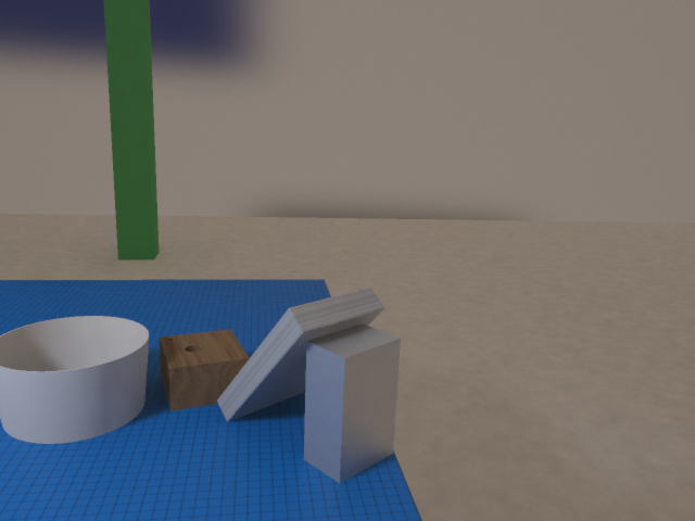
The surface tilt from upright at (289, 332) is 0°.
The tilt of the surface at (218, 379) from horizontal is 90°.
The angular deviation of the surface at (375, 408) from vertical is 0°.
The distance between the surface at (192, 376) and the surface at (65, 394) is 10.6 cm.
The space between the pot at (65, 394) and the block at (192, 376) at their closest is 1.5 cm.
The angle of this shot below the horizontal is 14°.
